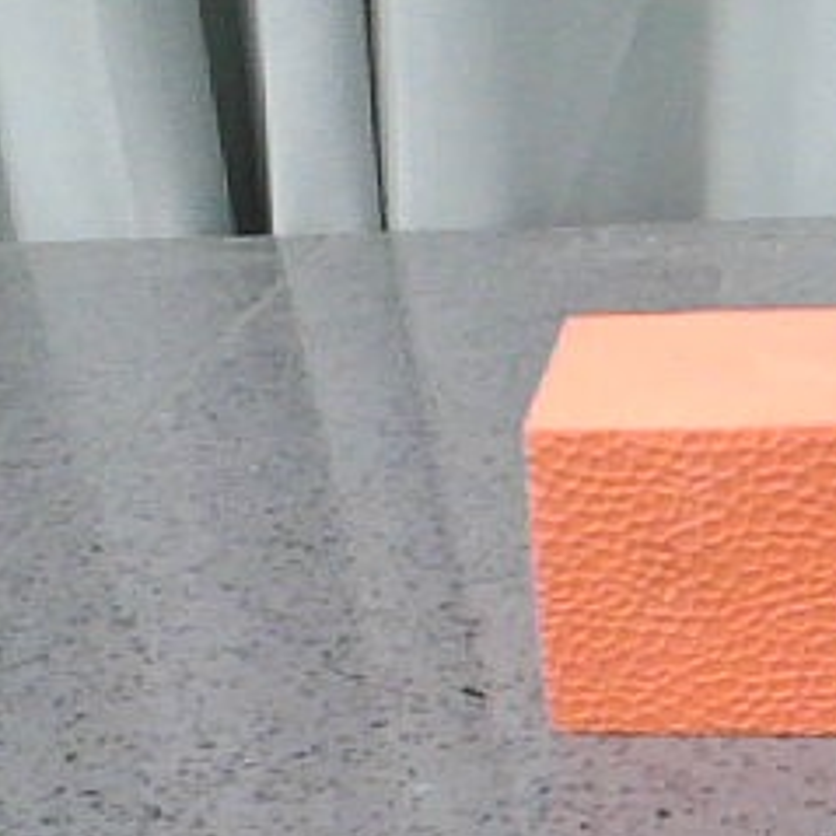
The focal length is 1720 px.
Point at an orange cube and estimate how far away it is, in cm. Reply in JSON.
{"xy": [697, 442], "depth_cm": 28.5}
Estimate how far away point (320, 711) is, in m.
0.330
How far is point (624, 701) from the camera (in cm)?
31.1
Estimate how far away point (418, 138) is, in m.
0.635
